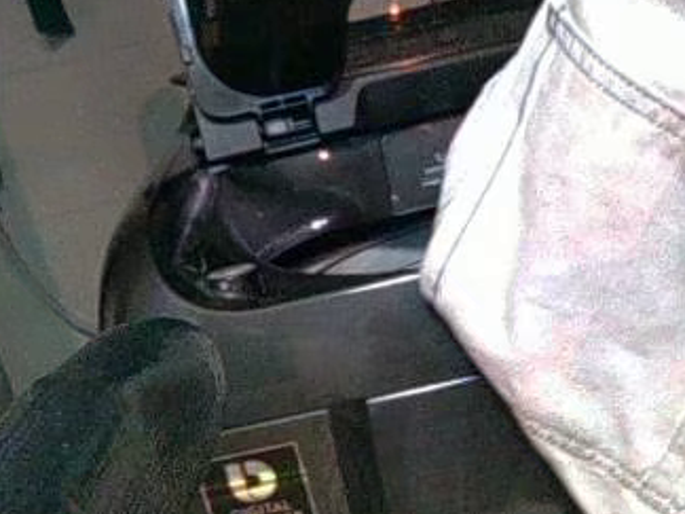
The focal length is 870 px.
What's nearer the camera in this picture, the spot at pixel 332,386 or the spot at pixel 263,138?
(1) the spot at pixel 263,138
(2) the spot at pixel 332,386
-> 2
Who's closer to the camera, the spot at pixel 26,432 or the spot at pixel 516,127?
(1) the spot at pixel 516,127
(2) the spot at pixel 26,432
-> 2
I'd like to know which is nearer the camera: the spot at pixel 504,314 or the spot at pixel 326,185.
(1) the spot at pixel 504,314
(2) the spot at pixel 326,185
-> 1
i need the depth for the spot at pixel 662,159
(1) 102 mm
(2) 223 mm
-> 2
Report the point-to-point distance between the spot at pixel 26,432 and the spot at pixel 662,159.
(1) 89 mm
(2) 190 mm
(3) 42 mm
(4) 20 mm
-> 2
